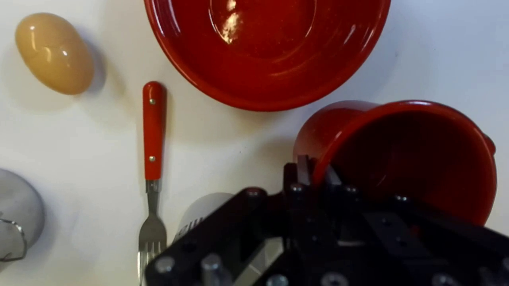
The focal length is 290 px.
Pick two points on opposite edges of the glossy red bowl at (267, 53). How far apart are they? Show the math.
Actual span ≈ 13.5 cm
Edges: (167, 55), (368, 55)
Span in pixels = 368 − 167 = 201 px
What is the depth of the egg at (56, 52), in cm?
20.8
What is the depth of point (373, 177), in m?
0.217
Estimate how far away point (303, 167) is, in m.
0.152
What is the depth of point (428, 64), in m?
0.262
